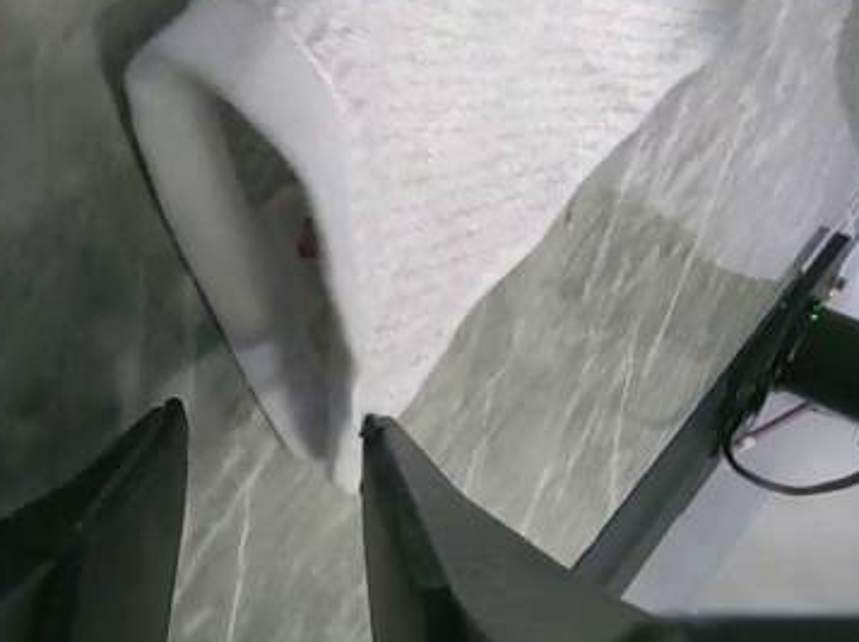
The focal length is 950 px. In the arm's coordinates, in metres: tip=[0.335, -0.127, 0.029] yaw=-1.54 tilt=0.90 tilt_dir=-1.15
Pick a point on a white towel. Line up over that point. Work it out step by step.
White towel: at (378, 104)
Spot straight below the gripper: (187, 383)
Offset right in the image ≈ 0.019 m
Offset up in the image ≈ 0.050 m
Image right, in the arm's axes = (cos(yaw), sin(yaw)) = (cos(-1.54), sin(-1.54)) = (0.031, -1.000)
Image up, in the arm's axes = (-sin(yaw), cos(yaw)) = (1.000, 0.031)
Move = offset right * image right + offset up * image up = 0.019 * (0.031, -1.000) + 0.050 * (1.000, 0.031) = (0.051, -0.017) m
Goal = tip + move = (0.335, -0.127) + (0.051, -0.017) = (0.386, -0.144) m
Length of the move = sqrt(0.051^2 + (-0.017)^2) = 0.054 m
Lined up already (within 0.02 m)? 0.054 >= 0.02, so no
